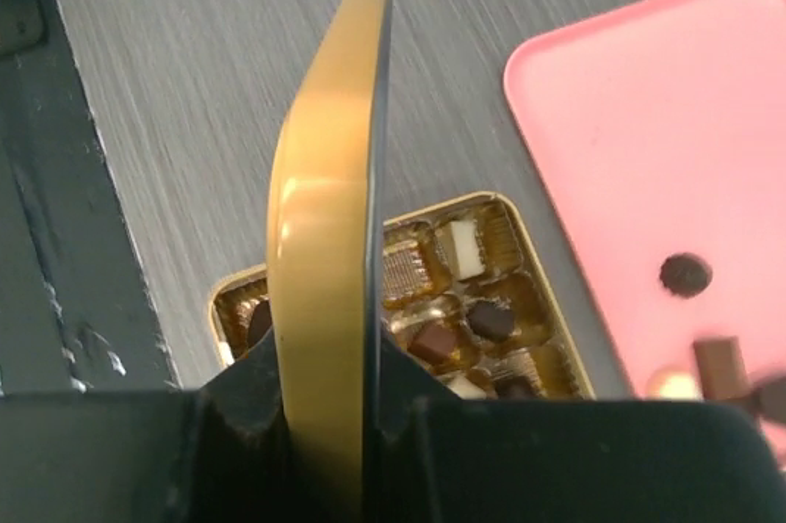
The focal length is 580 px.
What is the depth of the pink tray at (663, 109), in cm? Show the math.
True size ~ 25.8 cm
Opposite edges: (642, 2), (770, 374)
Apparent size = sqrt((770 - 642)**2 + (374 - 2)**2) = 393 px
Distance = focal length * true size / apparent size = 580 * 25.8 / 393 = 38.1 cm
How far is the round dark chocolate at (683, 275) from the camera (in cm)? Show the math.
True size ~ 2.7 cm
Opposite edges: (671, 293), (698, 257)
Apparent size = sqrt((698 - 671)**2 + (293 - 257)**2) = 45 px
Distance = focal length * true size / apparent size = 580 * 2.7 / 45 = 34.8 cm
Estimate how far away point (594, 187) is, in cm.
37.7
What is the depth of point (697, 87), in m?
0.39
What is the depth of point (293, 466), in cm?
7.1
